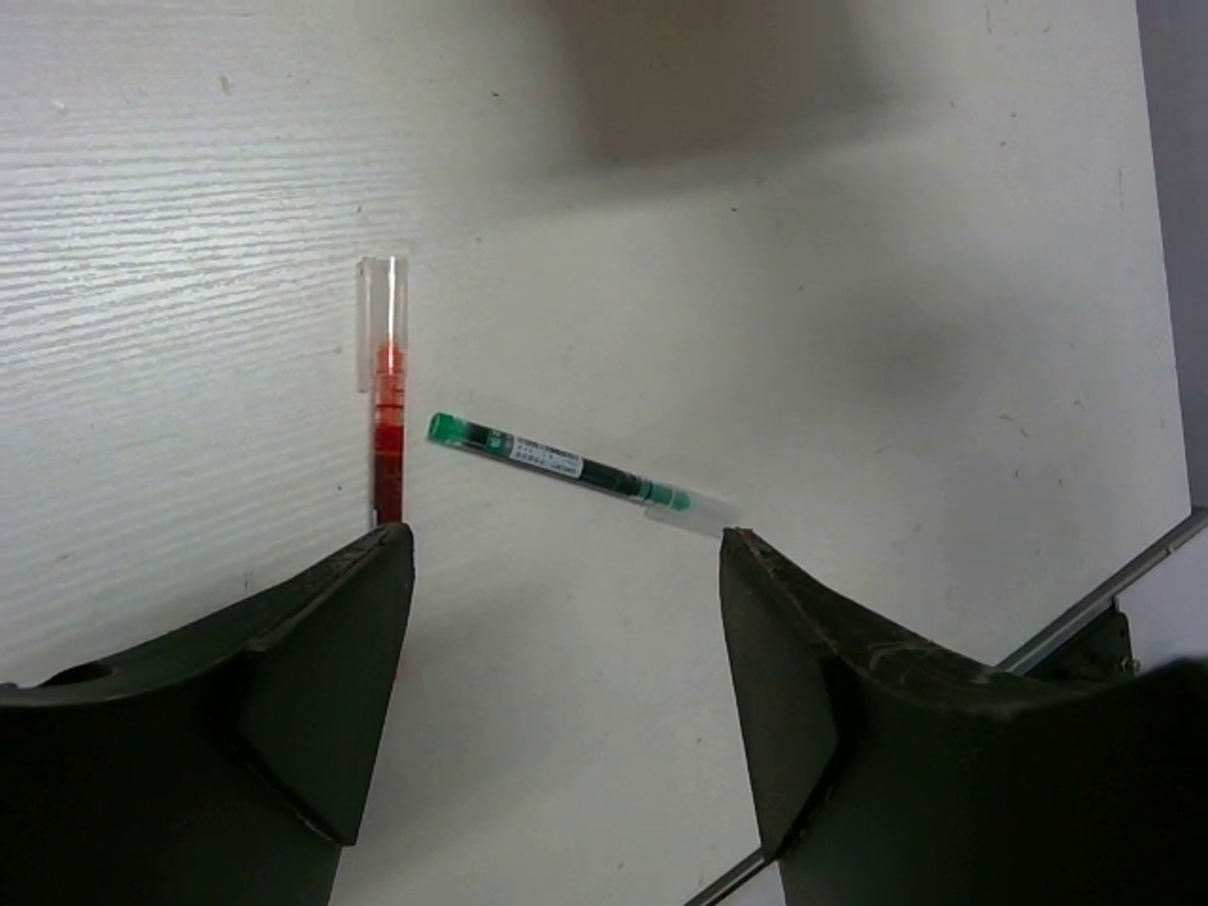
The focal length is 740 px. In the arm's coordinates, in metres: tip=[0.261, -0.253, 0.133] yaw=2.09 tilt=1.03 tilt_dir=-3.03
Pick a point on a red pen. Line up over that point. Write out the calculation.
Red pen: pixel (387, 435)
Where the gripper would land: (388, 516)
Offset right in the picture ~ -0.001 m
Offset up in the picture ~ 0.027 m
Picture right, in the arm's axes = (cos(yaw), sin(yaw)) = (cos(2.09), sin(2.09)) = (-0.496, 0.868)
Picture up, in the arm's axes = (-sin(yaw), cos(yaw)) = (-0.868, -0.496)
Move = offset right * picture right + offset up * picture up = -0.001 * (-0.496, 0.868) + 0.027 * (-0.868, -0.496) = (-0.023, -0.014) m
New position = tip + move = (0.261, -0.253) + (-0.023, -0.014) = (0.238, -0.267) m
Length of the move = sqrt((-0.023)**2 + (-0.014)**2) = 0.027 m
Lined up before the move (within 0.02 m)? 0.027 >= 0.02, so no
